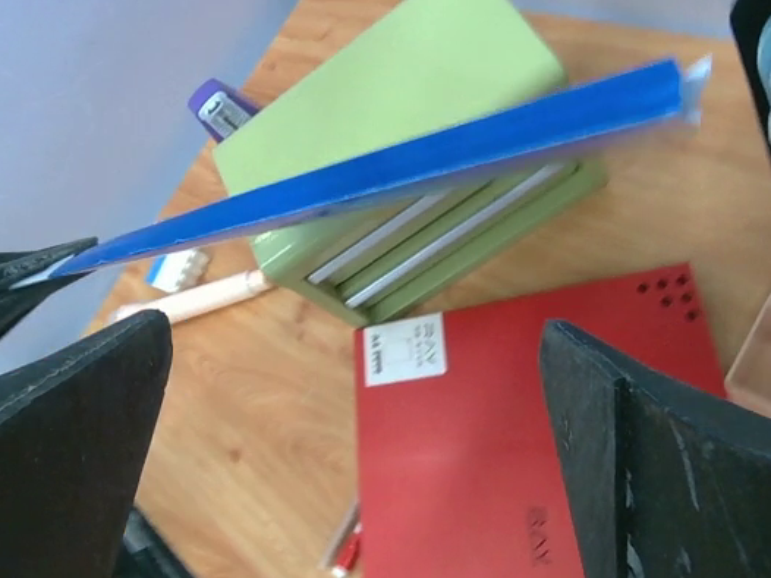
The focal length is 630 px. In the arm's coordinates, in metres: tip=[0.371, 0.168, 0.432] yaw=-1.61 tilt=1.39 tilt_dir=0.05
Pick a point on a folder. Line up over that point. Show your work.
Folder: at (393, 172)
Going straight down, the gripper lands at: (624, 504)
Gap right in the image ≈ 0.010 m (as if seen from straight overhead; perspective puts the point's pixel left of the landing spot)
Gap up in the image ≈ 0.042 m
Image right, in the arm's axes = (cos(yaw), sin(yaw)) = (cos(-1.61), sin(-1.61)) = (-0.039, -0.999)
Image up, in the arm's axes = (-sin(yaw), cos(yaw)) = (0.999, -0.039)
Move = gap right × image right + gap up × image up = 0.010 × (-0.039, -0.999) + 0.042 × (0.999, -0.039) = (0.042, -0.012) m
Goal = tip + move = (0.371, 0.168) + (0.042, -0.012) = (0.413, 0.156) m
Length of the move = √(0.042² + (-0.012)²) = 0.044 m
Lined up already (within 0.02 m)? 0.044 ≥ 0.02, so no
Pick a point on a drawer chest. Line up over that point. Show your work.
Drawer chest: at (393, 106)
Going straight down, the gripper lands at: (624, 504)
Gap right in the image ≈ -0.096 m
Gap up in the image ≈ 0.278 m
Image right, in the arm's axes = (cos(yaw), sin(yaw)) = (cos(-1.61), sin(-1.61)) = (-0.039, -0.999)
Image up, in the arm's axes = (-sin(yaw), cos(yaw)) = (0.999, -0.039)
Move = gap right × image right + gap up × image up = -0.096 × (-0.039, -0.999) + 0.278 × (0.999, -0.039) = (0.281, 0.085) m
Goal = tip + move = (0.371, 0.168) + (0.281, 0.085) = (0.652, 0.253) m
Length of the move = √(0.281² + 0.085²) = 0.294 m
Lined up already (within 0.02 m)? 0.294 ≥ 0.02, so no
